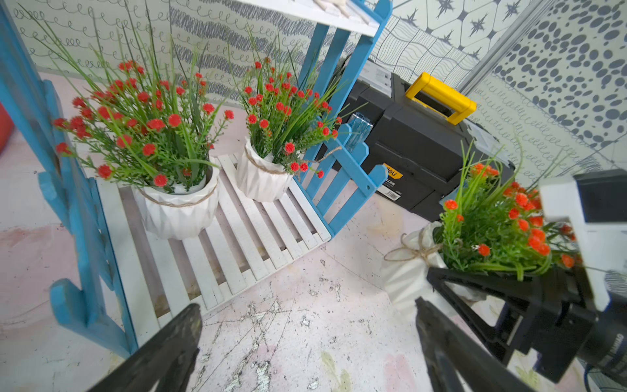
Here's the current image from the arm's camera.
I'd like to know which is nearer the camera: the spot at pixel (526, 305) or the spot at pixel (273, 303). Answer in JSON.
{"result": "spot at pixel (526, 305)"}
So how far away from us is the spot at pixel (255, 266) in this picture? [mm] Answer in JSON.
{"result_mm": 300}
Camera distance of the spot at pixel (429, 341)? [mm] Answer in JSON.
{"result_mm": 88}
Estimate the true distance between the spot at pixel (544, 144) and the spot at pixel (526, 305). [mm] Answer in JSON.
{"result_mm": 599}
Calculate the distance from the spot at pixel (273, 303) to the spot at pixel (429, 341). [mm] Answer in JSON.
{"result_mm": 248}
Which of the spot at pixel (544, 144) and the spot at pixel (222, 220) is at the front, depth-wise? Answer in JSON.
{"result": "spot at pixel (222, 220)"}
